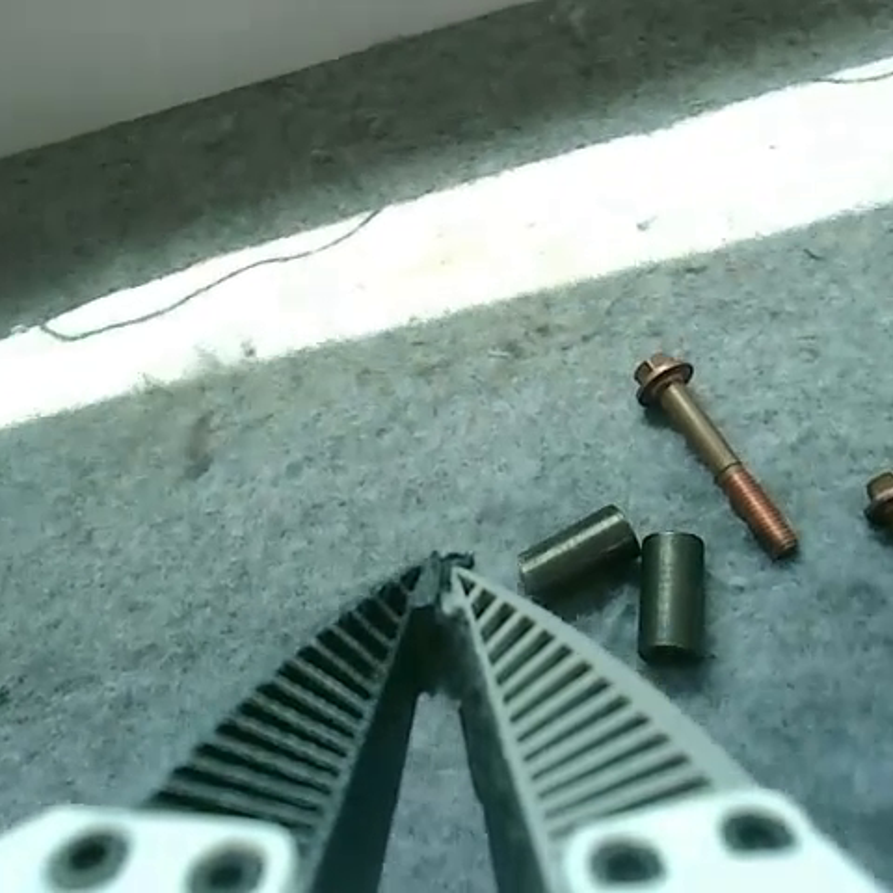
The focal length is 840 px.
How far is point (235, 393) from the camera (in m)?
0.317
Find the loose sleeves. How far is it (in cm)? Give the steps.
Location: (581, 551)
Opposite edges: (522, 581), (630, 528)
Apparent span = √((630 - 522)² + (581 - 528)²) = 120 px
Physical span ≈ 3.5 cm
Depth = focal length × physical span / apparent span = 840 × 3.5 / 120 = 24.5 cm
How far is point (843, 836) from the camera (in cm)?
20.7
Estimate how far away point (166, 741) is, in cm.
24.9
